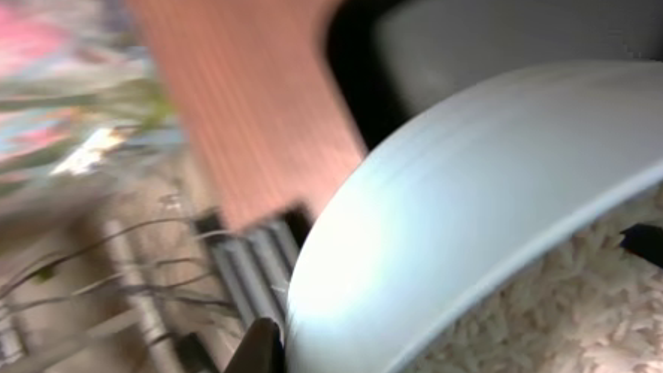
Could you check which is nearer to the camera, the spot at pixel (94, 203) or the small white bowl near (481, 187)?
The nearer one is the small white bowl near (481, 187).
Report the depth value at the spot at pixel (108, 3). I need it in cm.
Close to 62.7 cm.
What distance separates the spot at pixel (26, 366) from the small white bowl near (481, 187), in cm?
I get 149.5 cm.
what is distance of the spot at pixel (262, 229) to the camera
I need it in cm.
Its depth is about 30.1 cm.
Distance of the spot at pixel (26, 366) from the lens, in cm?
121.9 cm or so.
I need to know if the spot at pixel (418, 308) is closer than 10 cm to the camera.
Yes.
